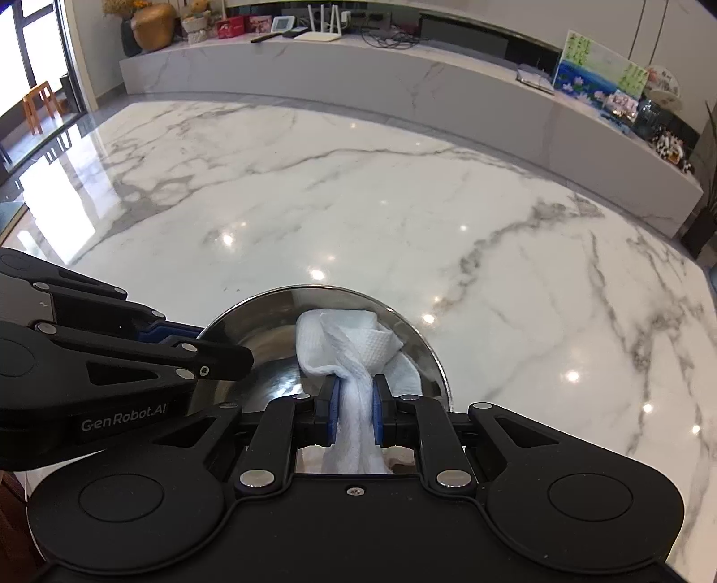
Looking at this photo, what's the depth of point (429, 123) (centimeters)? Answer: roughly 124.5 centimeters
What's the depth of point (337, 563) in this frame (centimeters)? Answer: roughly 3.8 centimeters
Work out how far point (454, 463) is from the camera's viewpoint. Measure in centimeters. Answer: roughly 6.1 centimeters
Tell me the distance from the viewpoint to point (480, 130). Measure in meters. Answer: roughly 1.171 meters
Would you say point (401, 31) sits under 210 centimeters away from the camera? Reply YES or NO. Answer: YES
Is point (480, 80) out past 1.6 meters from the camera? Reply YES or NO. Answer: NO
